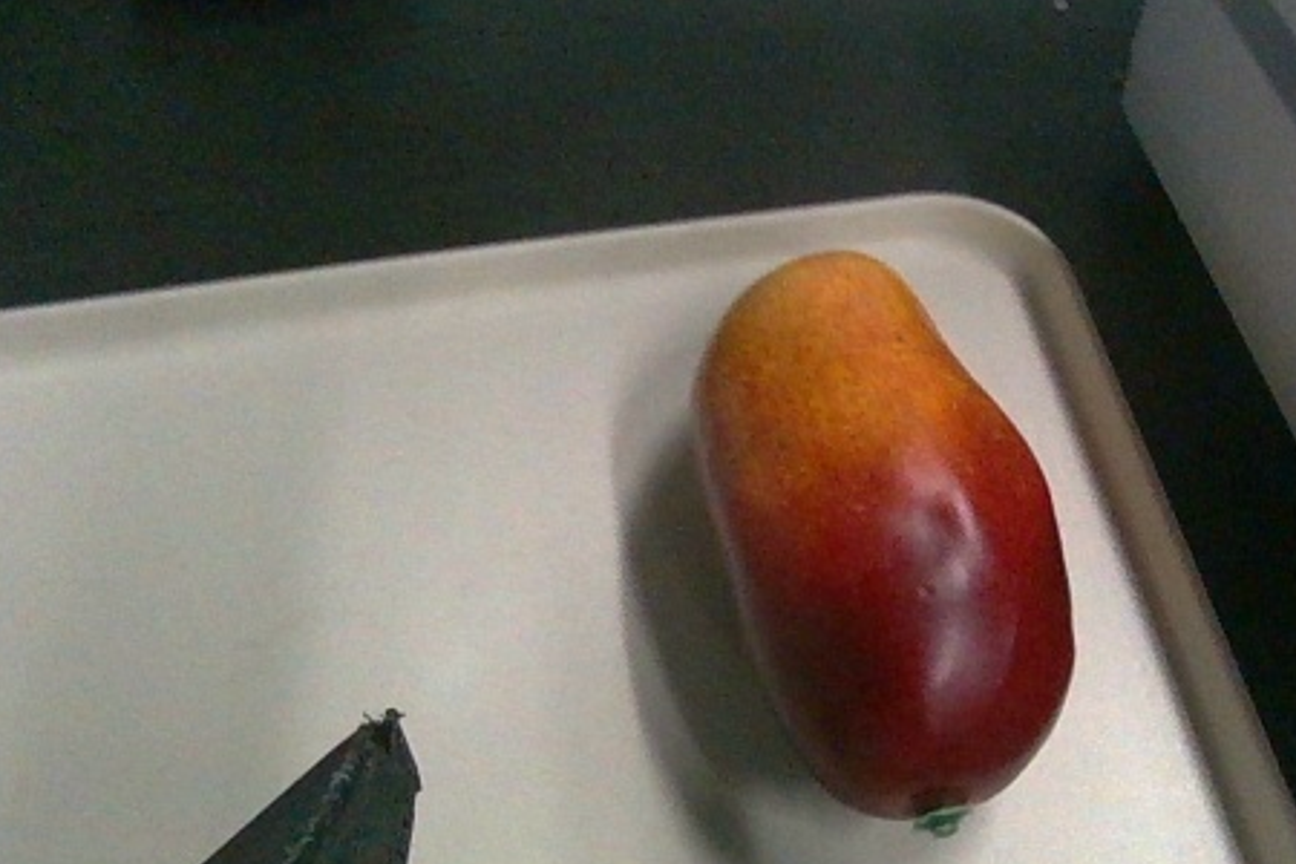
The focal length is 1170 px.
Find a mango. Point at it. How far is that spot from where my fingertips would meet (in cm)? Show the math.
Where the fingertips would meet: at (886, 764), depth ≈ 10.0 cm
Mango: at (882, 534), depth ≈ 18.6 cm
Ahead = object depth - fingertip depth = 18.6 - 10.0 = 8.6 cm
Right of the fingertips ≈ 0.7 cm
Down from the fingertips ≈ -1.8 cm
Total distance = √(ahead² + right² + down²) = √(8.6² + 0.7² + (-1.8)²) = 8.8 cm
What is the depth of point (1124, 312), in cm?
28.8
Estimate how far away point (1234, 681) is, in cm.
22.3
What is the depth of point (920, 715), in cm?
17.8
